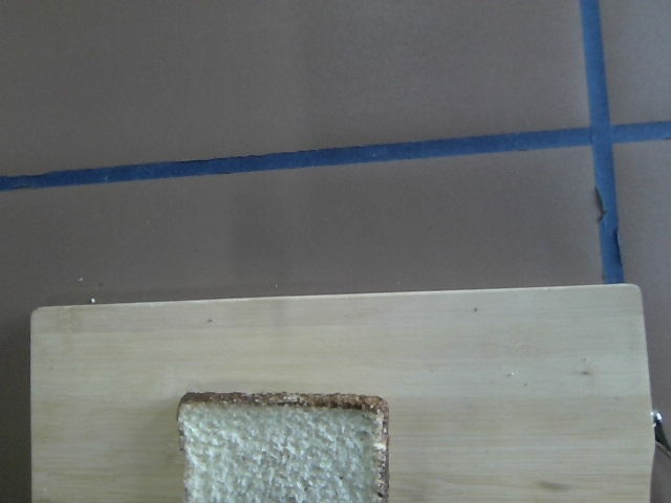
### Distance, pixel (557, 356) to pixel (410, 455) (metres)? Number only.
0.089

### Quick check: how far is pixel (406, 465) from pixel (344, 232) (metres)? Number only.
0.128

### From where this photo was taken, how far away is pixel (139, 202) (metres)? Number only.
0.294

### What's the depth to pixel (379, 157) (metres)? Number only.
0.277

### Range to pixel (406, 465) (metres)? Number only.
0.248

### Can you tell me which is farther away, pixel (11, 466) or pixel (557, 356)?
pixel (11, 466)

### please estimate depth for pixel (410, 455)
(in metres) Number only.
0.248

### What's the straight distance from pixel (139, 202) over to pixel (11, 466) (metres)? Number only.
0.179

